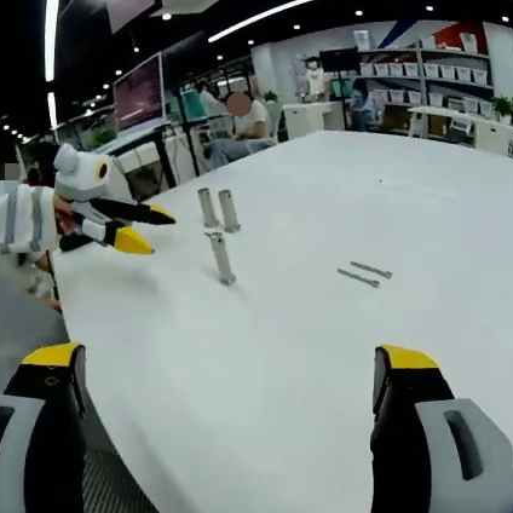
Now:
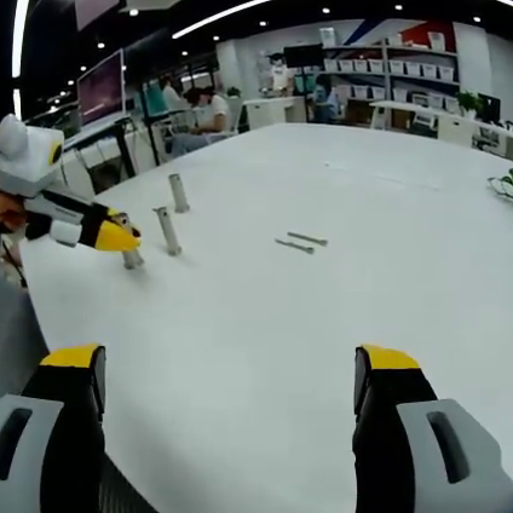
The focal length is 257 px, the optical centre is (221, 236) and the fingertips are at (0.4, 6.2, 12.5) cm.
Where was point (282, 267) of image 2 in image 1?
[345, 303]
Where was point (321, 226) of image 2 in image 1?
[376, 251]
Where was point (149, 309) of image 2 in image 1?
[199, 335]
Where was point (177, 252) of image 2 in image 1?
[230, 281]
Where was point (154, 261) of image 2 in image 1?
[205, 288]
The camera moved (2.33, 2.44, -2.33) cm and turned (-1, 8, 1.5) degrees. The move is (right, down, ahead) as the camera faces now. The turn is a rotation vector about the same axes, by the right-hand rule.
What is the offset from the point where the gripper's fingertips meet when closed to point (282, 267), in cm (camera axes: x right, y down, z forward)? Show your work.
In image 1: (345, 303)
Lens distortion: too large to triangulate
Depth by eye: about 26.8 cm
Right of the camera: about 6.4 cm
Down from the camera: about 3.4 cm
Offset = (right, down, depth) - fingertips = (6.4, 3.4, 26.8) - (0.4, 6.2, 12.5) = (6.0, -2.8, 14.3) cm
Between the fingers? no
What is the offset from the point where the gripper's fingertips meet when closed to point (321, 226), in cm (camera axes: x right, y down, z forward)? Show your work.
In image 1: (376, 251)
Lens distortion: too large to triangulate
Depth by eye: about 32.2 cm
Right of the camera: about 13.1 cm
Down from the camera: about -1.3 cm
Offset = (right, down, depth) - fingertips = (13.1, -1.3, 32.2) - (0.4, 6.2, 12.5) = (12.7, -7.5, 19.7) cm
Between the fingers? no
